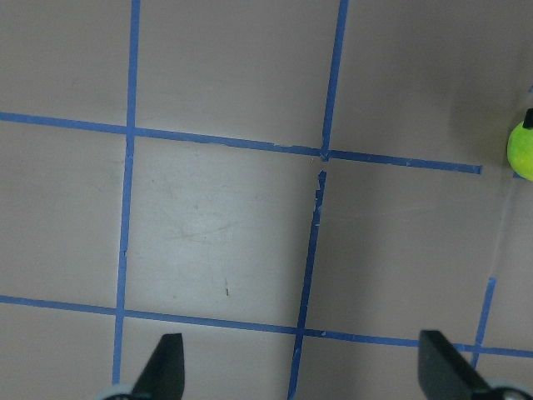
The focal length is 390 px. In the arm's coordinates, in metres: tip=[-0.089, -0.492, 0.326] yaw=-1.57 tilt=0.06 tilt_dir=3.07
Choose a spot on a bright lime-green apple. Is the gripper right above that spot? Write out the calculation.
Bright lime-green apple: at (520, 139)
Going straight down, the gripper lands at: (279, 203)
Gap right in the picture ≈ 0.271 m
Gap up in the picture ≈ 0.077 m
Picture right, in the arm's axes = (cos(yaw), sin(yaw)) = (cos(-1.57), sin(-1.57)) = (0.001, -1.000)
Picture up, in the arm's axes = (-sin(yaw), cos(yaw)) = (1.000, 0.001)
Move = gap right × picture right + gap up × picture up = 0.271 × (0.001, -1.000) + 0.077 × (1.000, 0.001) = (0.077, -0.271) m
New position = tip + move = (-0.089, -0.492) + (0.077, -0.271) = (-0.012, -0.763) m
Length of the move = √(0.077² + (-0.271)²) = 0.282 m
Lined up (within 0.02 m)? 0.282 ≥ 0.02, so no
